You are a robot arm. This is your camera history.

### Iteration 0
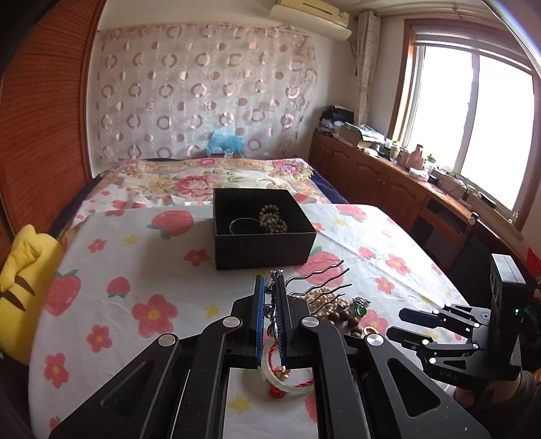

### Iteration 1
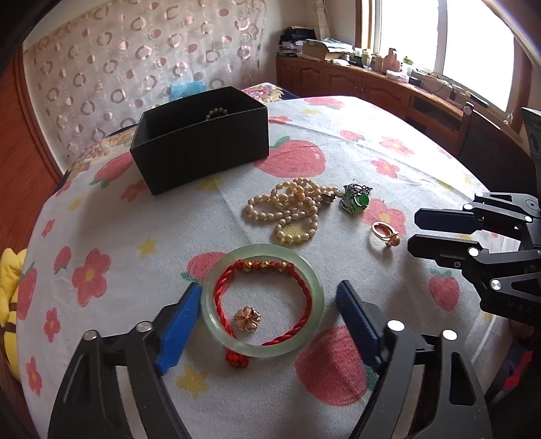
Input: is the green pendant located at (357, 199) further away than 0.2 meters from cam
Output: Nope
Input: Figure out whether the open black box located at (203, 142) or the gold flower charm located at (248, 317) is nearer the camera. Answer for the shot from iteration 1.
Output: the gold flower charm
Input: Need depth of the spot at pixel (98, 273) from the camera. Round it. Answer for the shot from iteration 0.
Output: Maybe 0.2 meters.
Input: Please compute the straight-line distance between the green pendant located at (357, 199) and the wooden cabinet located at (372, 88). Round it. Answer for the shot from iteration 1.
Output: Roughly 1.4 meters in a straight line.
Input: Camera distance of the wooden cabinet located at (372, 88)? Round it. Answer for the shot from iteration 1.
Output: About 1.0 meters from the camera.
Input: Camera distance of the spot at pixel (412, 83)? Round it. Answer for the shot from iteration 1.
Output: About 0.9 meters from the camera.
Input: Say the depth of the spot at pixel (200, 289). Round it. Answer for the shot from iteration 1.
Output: Approximately 0.1 meters.
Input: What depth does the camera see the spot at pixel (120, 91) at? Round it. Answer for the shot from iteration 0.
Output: 1.3 meters.
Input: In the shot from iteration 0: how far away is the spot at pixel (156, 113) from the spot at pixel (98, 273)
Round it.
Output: It comes to 2.0 meters.
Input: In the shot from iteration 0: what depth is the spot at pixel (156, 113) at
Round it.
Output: About 1.5 meters from the camera.
